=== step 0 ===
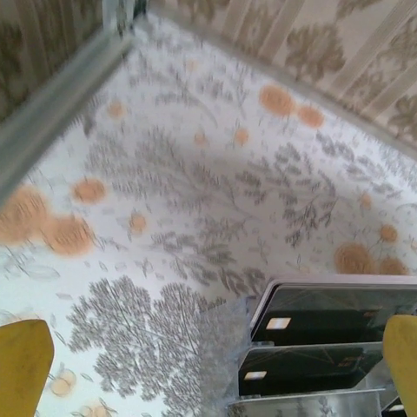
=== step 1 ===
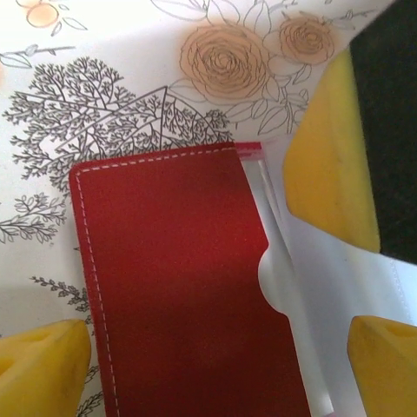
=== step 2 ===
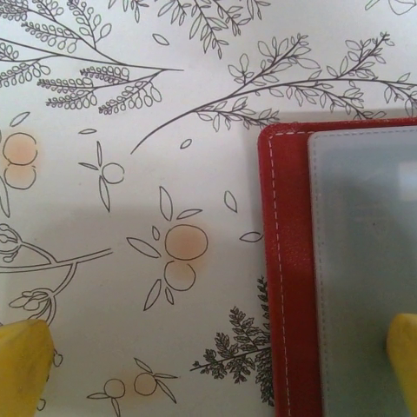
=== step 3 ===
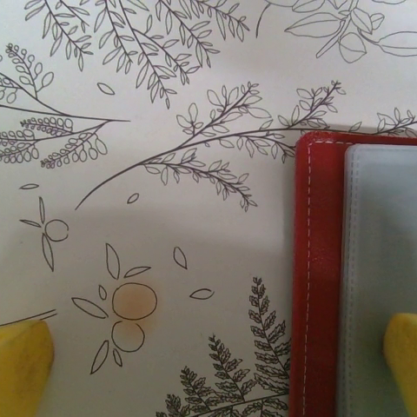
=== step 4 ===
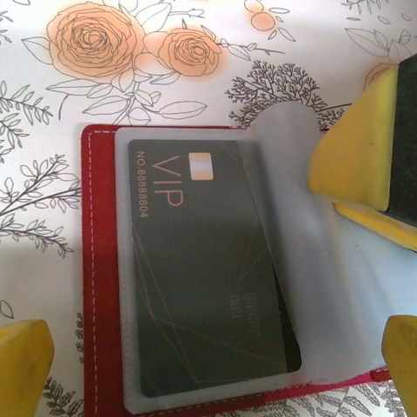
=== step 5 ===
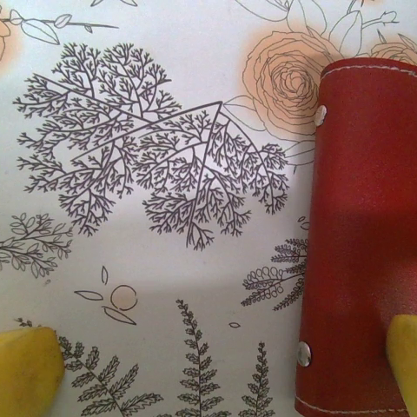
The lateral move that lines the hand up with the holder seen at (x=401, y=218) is 0.053 m right.
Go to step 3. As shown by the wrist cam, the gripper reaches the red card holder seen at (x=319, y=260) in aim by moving up.
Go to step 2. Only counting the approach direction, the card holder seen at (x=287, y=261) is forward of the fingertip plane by 0.009 m.
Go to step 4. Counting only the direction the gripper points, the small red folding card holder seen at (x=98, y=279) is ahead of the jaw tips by 0.023 m.
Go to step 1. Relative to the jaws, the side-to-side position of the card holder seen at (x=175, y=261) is 0.014 m left.
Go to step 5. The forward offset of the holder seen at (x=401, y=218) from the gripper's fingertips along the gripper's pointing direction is 0.018 m.
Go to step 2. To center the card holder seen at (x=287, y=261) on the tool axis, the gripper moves 0.019 m right and 0.018 m up.
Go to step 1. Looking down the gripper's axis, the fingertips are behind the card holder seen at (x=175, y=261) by 0.025 m.
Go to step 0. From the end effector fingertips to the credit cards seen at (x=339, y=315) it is 0.105 m.
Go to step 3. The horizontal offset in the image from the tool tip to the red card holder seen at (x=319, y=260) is 0.029 m right.
